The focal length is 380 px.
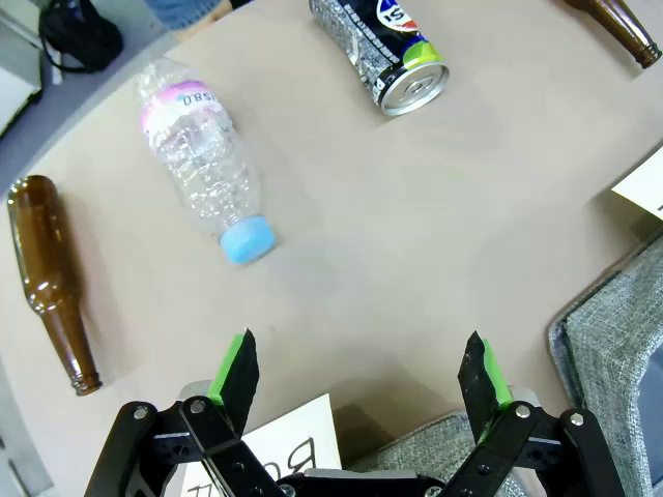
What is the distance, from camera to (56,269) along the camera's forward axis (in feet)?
0.812

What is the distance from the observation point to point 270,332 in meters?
0.249

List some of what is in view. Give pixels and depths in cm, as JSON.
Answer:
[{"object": "blue-capped plastic bottle", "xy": [202, 155], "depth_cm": 22.6}]

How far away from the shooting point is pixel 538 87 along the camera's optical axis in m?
0.234

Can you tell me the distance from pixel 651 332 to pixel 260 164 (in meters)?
0.261

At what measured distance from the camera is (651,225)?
0.211 metres

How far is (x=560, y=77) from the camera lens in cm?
23.1

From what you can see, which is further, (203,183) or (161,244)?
(161,244)

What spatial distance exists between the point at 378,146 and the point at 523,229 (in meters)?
0.114

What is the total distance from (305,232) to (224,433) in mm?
177

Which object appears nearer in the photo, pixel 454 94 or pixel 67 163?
pixel 454 94

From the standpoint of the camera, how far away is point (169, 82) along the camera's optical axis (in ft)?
0.744

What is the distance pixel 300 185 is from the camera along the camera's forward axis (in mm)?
255

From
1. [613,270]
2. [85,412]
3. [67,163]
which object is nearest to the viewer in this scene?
[613,270]

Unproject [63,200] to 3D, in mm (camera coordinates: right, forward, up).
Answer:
(-254, 291, 51)

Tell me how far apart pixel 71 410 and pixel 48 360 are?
54 millimetres

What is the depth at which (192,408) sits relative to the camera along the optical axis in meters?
0.094

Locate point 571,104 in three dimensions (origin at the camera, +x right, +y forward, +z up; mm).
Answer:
(182, 228, 114)
